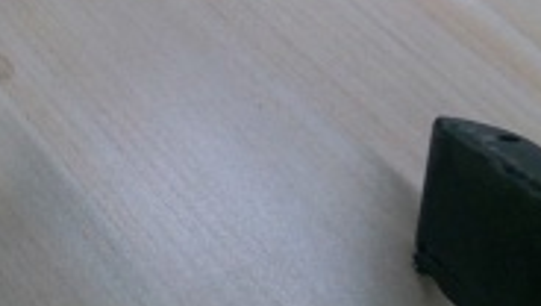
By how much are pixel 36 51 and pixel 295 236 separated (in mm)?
57

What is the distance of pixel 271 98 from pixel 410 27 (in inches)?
1.24

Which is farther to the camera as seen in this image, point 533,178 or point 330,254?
point 330,254

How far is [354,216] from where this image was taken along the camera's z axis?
0.112m

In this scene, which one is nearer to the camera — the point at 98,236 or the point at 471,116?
the point at 98,236

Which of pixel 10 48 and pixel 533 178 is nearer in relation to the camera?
pixel 533 178

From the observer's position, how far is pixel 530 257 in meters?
0.077

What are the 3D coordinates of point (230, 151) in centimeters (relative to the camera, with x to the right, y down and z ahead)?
(-0.7, 0.0, 11.2)

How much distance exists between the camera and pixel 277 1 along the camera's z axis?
0.126 metres

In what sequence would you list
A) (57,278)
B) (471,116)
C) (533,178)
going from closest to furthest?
(533,178) < (57,278) < (471,116)

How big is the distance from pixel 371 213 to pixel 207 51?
41 millimetres

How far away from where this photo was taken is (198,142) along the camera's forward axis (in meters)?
0.112

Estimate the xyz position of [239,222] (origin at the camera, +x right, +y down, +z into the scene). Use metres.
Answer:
(-0.006, 0.011, 0.108)

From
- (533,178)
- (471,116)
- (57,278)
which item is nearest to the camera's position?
(533,178)

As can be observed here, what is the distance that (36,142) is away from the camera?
106 millimetres

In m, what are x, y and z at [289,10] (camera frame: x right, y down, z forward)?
(0.003, -0.028, 0.126)

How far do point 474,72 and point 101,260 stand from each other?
0.076m

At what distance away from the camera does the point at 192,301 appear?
10.1cm

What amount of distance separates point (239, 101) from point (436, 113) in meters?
0.035

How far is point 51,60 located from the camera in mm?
113

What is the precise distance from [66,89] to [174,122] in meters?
0.021

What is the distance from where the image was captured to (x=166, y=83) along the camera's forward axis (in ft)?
0.377

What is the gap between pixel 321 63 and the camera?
0.401 feet
